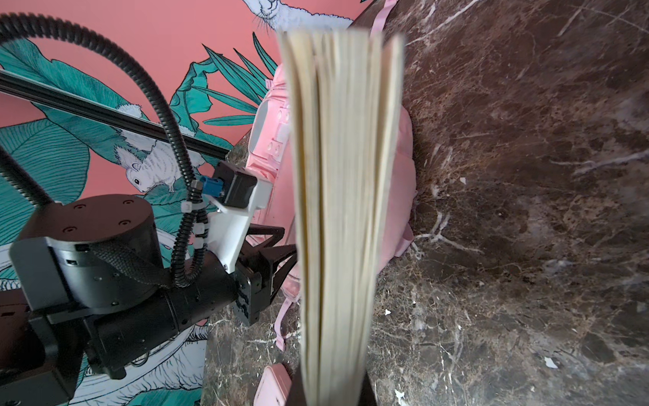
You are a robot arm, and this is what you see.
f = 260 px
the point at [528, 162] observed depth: 22 centimeters.
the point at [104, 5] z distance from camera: 49 centimeters.
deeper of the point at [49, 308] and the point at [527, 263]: The point at [527, 263].
